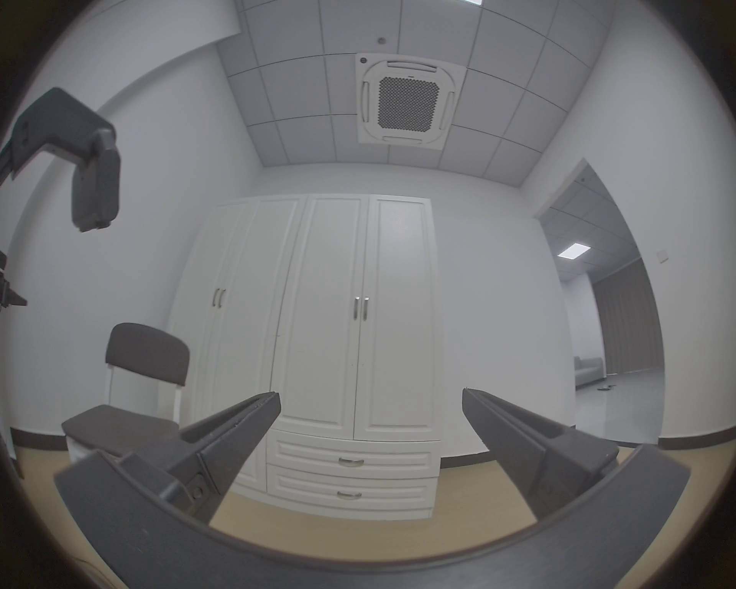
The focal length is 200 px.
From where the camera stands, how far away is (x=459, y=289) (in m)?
1.593

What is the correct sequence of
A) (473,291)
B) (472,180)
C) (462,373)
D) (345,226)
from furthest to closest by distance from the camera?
(472,180) → (473,291) → (462,373) → (345,226)

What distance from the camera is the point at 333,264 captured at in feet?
3.377

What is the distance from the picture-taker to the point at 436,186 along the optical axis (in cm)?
202.2

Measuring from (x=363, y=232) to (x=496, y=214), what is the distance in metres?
1.777

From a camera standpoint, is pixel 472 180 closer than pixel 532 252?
No

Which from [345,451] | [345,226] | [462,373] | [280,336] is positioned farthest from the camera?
[462,373]

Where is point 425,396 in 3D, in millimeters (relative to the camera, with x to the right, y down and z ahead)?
(258, 455, 819)

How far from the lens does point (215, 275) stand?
1.002 m

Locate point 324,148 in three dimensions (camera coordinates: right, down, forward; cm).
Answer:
(-50.1, -168.5, 194.1)

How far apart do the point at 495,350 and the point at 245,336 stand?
5.730 ft

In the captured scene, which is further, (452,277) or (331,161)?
(331,161)

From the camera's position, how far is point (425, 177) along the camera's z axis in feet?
6.801

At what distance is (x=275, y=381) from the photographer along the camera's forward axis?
0.830 metres

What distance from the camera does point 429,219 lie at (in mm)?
1128

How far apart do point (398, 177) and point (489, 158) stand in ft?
3.837

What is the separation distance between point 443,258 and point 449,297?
367 millimetres

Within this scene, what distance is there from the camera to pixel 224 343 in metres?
0.878

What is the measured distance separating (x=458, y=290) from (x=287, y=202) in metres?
1.469

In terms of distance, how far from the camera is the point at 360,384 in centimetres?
83.9

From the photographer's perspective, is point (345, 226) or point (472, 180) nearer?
point (345, 226)

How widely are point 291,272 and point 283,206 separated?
49.7 centimetres

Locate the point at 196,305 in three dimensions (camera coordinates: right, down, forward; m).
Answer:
(-1.008, 0.061, 0.938)
